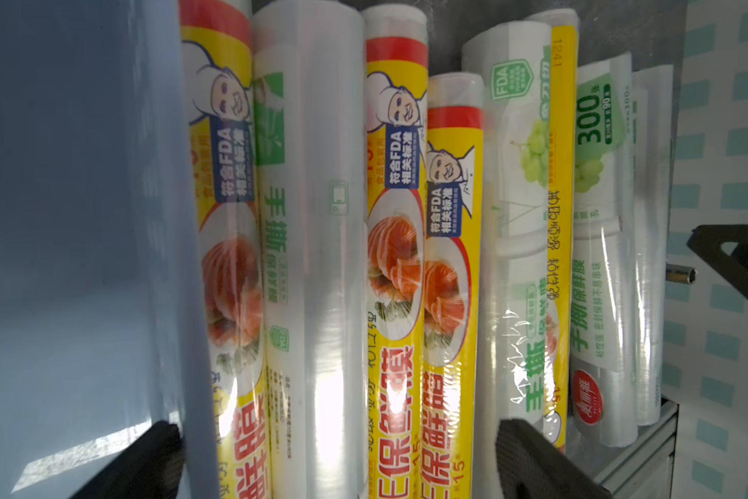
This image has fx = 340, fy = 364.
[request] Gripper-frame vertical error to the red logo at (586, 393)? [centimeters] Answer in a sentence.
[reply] In the gripper's own frame, the vertical correction needed to align with the red logo at (586, 393) is 15.8 cm down.
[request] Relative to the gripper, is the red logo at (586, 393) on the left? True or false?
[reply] False.
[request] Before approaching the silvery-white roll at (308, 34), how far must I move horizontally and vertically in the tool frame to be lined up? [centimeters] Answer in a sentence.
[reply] The in-plane displacement from the gripper axis to the silvery-white roll at (308, 34) amounts to 0.9 cm left and 9.7 cm up.
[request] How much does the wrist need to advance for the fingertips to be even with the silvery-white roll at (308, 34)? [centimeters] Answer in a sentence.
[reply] Depth-wise, along the approach, the silvery-white roll at (308, 34) lies in front of the fingers by 7.9 cm.
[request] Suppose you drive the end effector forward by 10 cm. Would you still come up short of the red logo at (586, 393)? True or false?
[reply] True.
